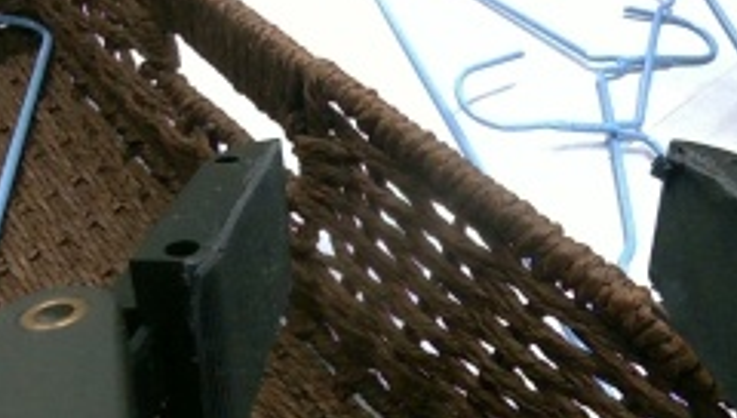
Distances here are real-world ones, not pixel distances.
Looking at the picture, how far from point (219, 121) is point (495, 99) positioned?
170mm

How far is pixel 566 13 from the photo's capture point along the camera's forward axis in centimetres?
42.4

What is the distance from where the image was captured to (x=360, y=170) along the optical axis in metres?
0.181

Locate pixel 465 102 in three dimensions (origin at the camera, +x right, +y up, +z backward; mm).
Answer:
(52, 56, -354)

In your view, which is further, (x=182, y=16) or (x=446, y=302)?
(x=182, y=16)

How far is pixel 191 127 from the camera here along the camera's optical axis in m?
0.251

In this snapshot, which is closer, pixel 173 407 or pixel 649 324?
pixel 173 407

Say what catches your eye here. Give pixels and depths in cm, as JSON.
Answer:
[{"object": "brown wicker basket", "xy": [394, 124], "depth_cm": 16.3}]

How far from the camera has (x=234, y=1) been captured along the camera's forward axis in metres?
0.202

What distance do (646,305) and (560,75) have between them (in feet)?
0.906

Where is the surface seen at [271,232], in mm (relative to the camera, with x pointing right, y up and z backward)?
(-14, -4, -104)

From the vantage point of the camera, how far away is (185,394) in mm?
82

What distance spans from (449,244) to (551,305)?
0.102 ft

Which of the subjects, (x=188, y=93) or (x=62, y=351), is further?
(x=188, y=93)

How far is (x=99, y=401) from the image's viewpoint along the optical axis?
2.50 inches

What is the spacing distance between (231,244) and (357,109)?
91 mm

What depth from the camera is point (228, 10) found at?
0.657ft

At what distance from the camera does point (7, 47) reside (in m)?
0.354
